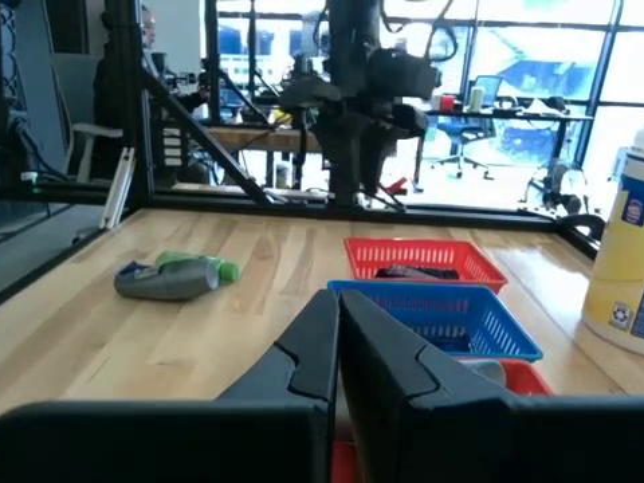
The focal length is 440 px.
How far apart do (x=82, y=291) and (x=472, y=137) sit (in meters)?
3.77

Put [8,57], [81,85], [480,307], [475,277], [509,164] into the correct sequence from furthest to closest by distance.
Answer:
[509,164] → [81,85] → [8,57] → [475,277] → [480,307]

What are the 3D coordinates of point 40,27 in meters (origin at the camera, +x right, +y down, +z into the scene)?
(-1.943, -1.481, 2.917)

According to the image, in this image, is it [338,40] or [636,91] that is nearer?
[338,40]

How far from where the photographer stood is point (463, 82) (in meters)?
3.70

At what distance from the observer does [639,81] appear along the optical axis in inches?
143.18

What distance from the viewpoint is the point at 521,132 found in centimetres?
375.2

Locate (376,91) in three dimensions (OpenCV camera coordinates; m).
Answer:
(0.053, -0.146, 0.429)

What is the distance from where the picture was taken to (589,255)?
0.66m

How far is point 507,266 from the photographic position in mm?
620

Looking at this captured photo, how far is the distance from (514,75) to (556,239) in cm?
347.8

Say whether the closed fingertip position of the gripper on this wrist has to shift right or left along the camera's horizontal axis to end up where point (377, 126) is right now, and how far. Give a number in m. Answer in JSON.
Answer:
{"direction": "right", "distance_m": 0.051}

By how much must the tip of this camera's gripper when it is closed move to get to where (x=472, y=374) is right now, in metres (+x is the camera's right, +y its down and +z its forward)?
(0.016, 0.002, -0.043)

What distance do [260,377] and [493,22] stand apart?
418.3 cm

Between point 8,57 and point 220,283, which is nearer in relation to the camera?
point 220,283

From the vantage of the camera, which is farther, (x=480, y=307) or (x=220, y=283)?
(x=220, y=283)

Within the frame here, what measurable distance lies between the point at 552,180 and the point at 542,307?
10.733 ft

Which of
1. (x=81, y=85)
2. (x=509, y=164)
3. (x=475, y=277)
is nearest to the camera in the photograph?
(x=475, y=277)

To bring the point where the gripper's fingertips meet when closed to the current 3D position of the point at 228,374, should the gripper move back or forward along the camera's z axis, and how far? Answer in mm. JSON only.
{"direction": "forward", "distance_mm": 253}

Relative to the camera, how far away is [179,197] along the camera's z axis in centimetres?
77.0

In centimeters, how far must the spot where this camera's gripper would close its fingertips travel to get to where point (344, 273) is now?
45.4

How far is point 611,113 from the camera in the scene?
145.74 inches

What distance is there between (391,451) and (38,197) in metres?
0.89

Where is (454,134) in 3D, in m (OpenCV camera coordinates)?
(1.128, -0.914, 3.788)

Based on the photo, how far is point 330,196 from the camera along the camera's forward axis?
0.78 meters

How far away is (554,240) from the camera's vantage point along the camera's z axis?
726 mm
